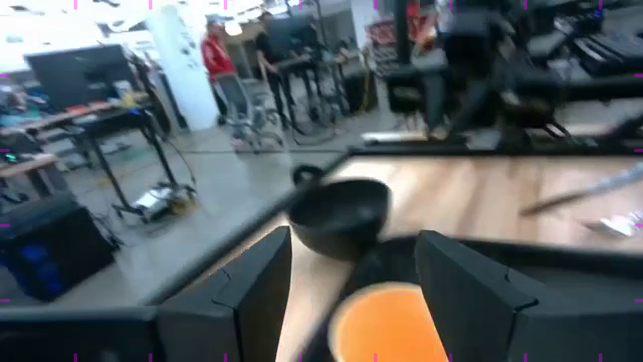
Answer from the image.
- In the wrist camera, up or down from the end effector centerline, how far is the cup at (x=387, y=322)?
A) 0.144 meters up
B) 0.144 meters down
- B
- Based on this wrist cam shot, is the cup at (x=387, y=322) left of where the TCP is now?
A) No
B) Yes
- A
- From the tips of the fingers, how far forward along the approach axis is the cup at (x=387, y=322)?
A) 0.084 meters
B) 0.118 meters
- B
